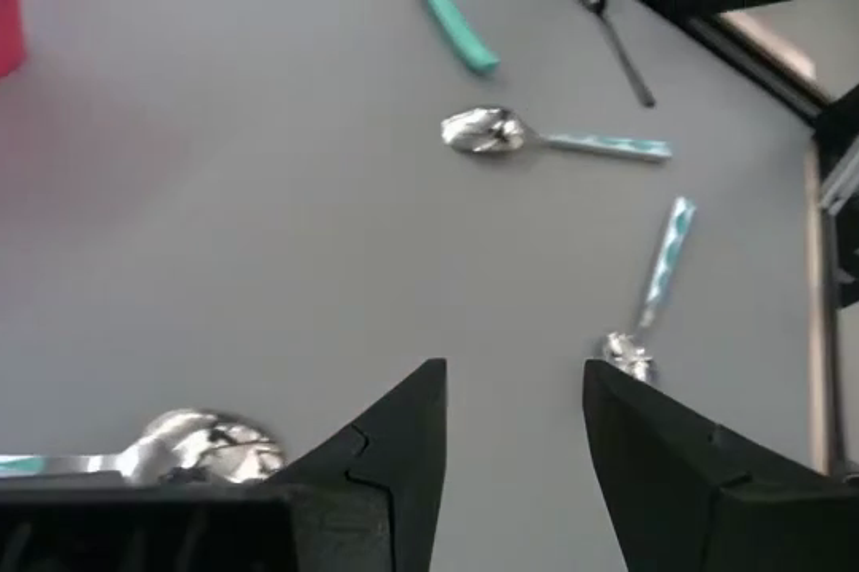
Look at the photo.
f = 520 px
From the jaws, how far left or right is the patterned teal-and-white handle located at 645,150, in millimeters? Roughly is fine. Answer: 129 mm to the right
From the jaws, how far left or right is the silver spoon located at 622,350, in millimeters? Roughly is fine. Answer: 82 mm to the right
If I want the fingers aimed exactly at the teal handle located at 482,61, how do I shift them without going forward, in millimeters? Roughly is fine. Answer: 3 mm to the left / 85 mm up
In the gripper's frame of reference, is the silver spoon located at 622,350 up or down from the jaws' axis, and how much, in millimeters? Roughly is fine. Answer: 86 mm down
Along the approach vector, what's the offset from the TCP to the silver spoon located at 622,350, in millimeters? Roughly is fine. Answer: approximately 186 mm
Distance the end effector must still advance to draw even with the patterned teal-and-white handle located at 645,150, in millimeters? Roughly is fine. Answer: approximately 331 mm
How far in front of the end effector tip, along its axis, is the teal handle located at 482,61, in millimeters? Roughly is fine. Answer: approximately 313 mm
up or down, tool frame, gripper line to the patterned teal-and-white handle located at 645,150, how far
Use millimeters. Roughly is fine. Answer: 21 mm up
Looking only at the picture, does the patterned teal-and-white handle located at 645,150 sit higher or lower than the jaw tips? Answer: higher
